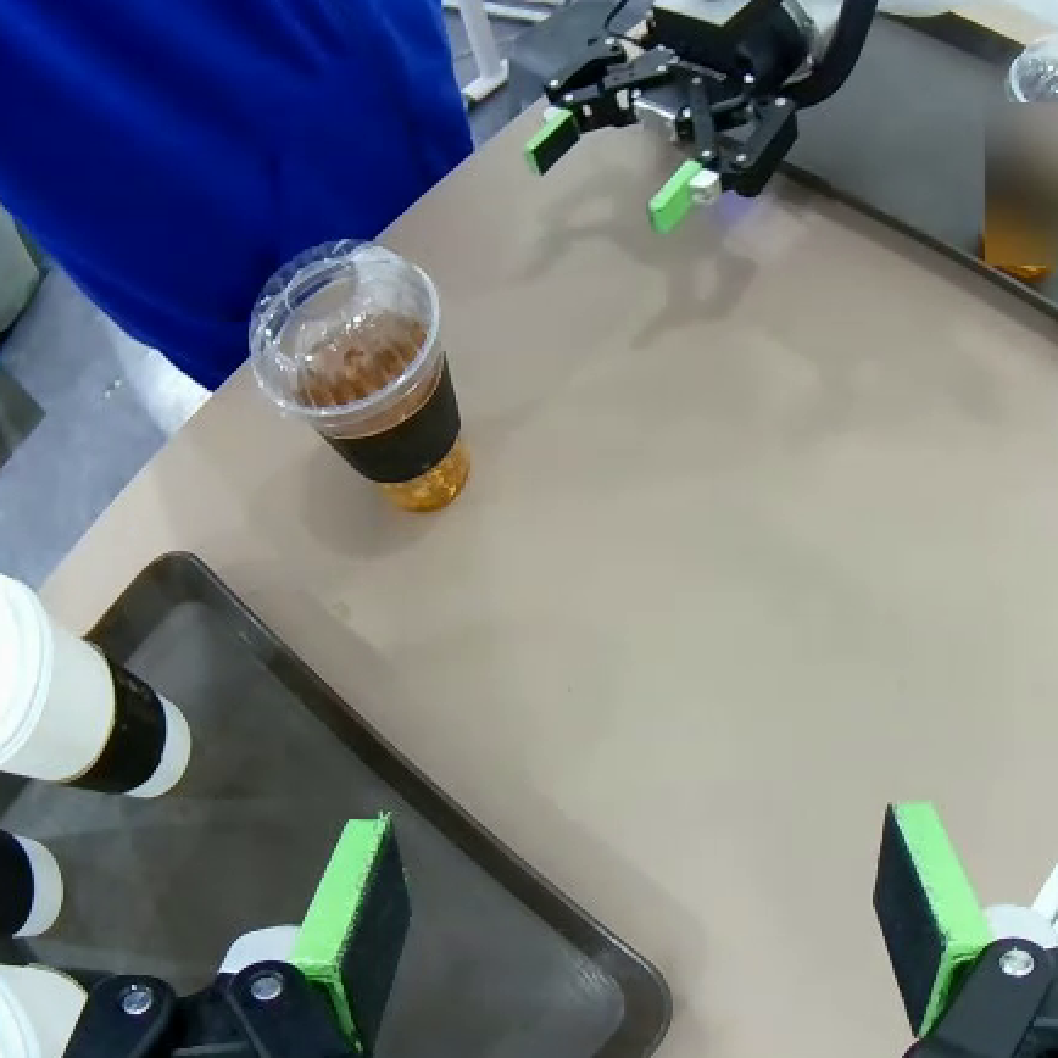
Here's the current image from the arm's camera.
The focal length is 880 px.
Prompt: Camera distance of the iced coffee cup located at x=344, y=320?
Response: 38 centimeters

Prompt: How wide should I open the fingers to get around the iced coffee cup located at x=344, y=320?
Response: 8 centimeters

